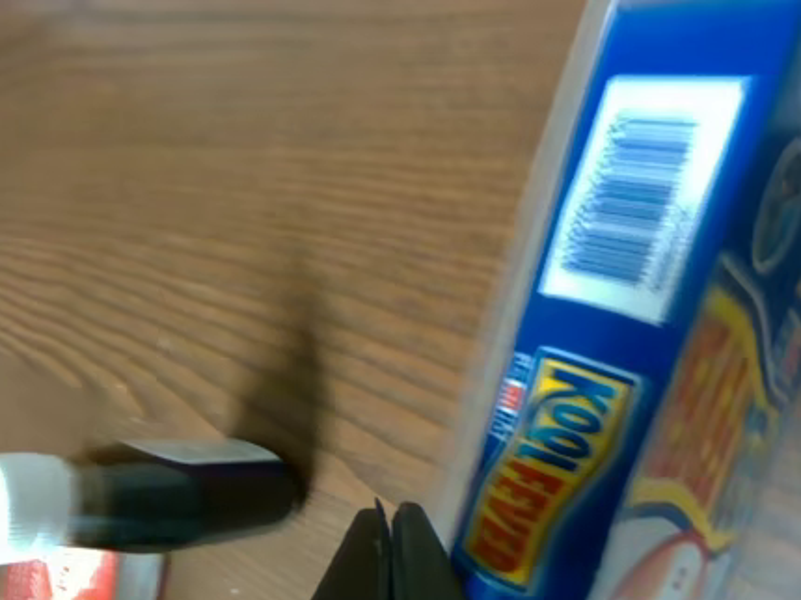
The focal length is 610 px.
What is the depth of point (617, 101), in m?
0.087
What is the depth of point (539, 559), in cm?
8.1
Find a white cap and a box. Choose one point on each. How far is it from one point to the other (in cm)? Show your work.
White cap: at (12, 494), depth: about 15.9 cm
Box: at (690, 220), depth: about 7.9 cm
Offset in the image plane: about 15.1 cm
Depth offset = 15.9 - 7.9 = 8.0 cm
Straight-line distance = sqrt(offset in the image plane^2 + depth offset^2) = sqrt(15.1^2 + 8.0^2) = 17.1 cm
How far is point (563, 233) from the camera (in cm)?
8.8
